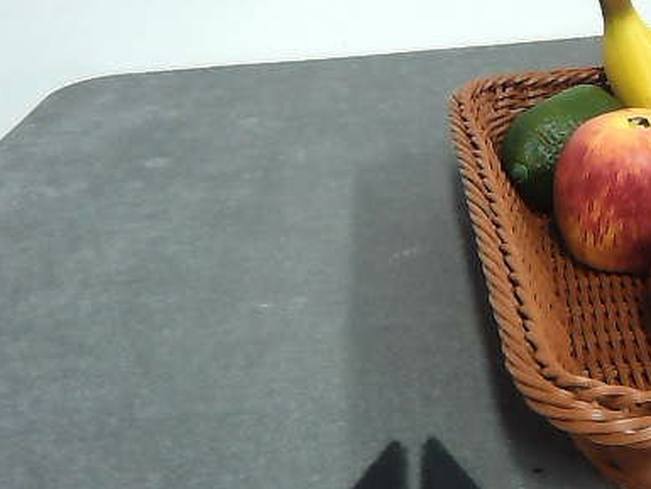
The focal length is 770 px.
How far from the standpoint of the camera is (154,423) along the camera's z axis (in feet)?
1.022

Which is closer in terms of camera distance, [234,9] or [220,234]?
[220,234]

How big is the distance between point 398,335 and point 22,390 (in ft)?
0.527

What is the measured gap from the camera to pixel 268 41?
0.711 meters

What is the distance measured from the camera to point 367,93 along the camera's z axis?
628mm

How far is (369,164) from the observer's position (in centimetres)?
50.4

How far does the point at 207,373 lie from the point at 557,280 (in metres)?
0.161

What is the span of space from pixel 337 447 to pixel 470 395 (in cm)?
5.7

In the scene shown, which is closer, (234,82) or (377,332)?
(377,332)

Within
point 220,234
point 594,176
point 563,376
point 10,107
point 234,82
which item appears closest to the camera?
point 563,376

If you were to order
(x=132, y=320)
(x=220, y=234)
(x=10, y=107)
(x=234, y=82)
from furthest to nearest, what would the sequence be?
1. (x=10, y=107)
2. (x=234, y=82)
3. (x=220, y=234)
4. (x=132, y=320)

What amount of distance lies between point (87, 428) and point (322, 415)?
93 millimetres

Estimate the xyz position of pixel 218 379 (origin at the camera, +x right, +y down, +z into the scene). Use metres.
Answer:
(-0.045, 0.057, 0.330)

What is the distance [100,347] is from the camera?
1.184ft

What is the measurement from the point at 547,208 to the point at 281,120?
10.55 inches

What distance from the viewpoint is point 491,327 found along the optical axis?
33.7cm

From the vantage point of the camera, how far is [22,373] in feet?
1.156

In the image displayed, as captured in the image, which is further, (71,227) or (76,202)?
(76,202)

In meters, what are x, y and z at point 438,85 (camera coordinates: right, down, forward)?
(0.093, -0.131, 0.631)

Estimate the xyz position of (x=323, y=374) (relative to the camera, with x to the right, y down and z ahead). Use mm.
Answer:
(-1, 55, 323)

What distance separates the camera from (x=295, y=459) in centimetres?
28.4

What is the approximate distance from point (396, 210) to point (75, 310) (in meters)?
0.178

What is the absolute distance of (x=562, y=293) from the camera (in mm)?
333
